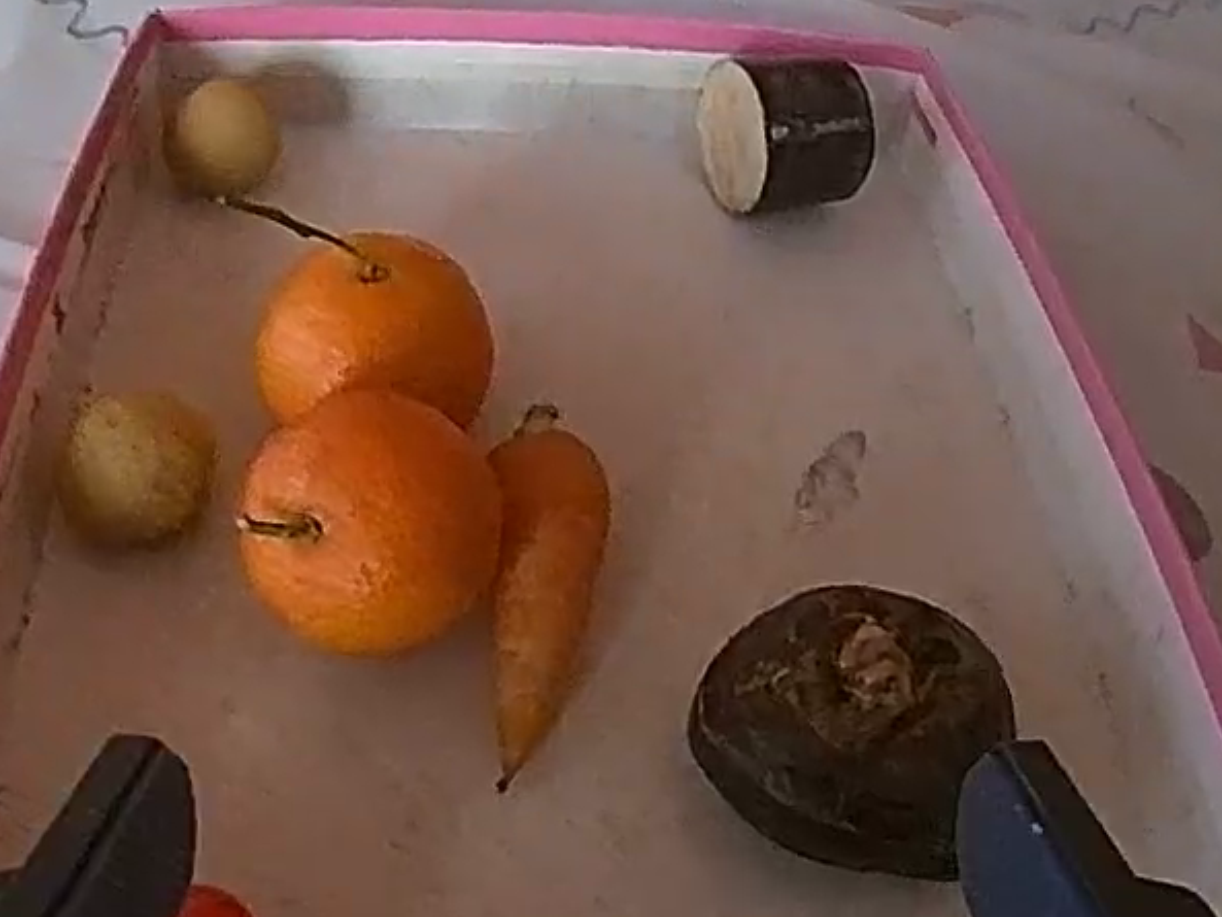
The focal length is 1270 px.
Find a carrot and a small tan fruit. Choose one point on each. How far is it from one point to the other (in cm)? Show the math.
Carrot: at (555, 485), depth ≈ 19.5 cm
Small tan fruit: at (143, 456), depth ≈ 18.8 cm
Offset across the image ≈ 6.4 cm
Depth offset = 19.5 − 18.8 = 0.7 cm
Total distance = √(offset across the image² + depth offset²) = √(6.4² + 0.7²) = 6.4 cm
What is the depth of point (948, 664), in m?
0.17
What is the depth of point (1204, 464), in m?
0.24
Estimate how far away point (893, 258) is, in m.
0.27
